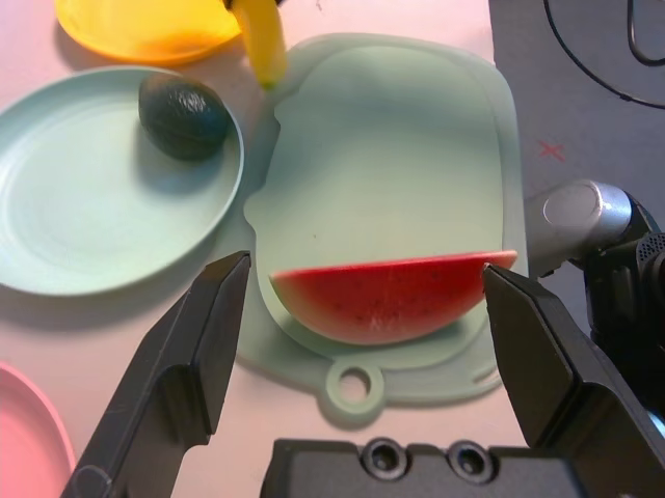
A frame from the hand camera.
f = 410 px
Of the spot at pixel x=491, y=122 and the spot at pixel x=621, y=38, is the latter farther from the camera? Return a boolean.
true
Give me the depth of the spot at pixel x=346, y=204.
about 306 mm
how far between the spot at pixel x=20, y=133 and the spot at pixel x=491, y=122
about 384 mm
